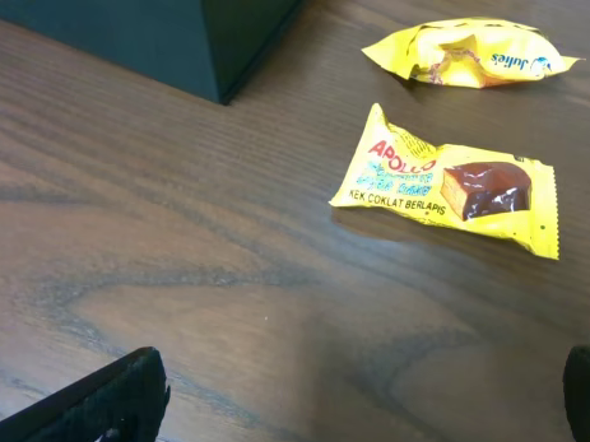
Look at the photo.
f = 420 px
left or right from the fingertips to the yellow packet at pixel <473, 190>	right
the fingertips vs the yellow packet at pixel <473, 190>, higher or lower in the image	lower
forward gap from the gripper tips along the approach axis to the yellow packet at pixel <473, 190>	11.3 centimetres
